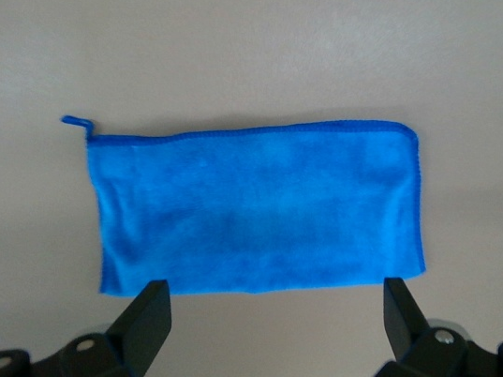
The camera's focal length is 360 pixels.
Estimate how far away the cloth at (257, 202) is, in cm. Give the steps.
Real size: about 28.1 cm
Endpoints: (98, 205), (419, 199)
Size in the image = sqrt((419 - 98)^2 + (205 - 199)^2) = 321 px
Distance from the camera = focal length * real size / size in the image = 360 * 28.1 / 321 = 31.5 cm
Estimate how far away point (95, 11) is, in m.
0.290
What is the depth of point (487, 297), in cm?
33.8
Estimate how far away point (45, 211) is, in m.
0.319
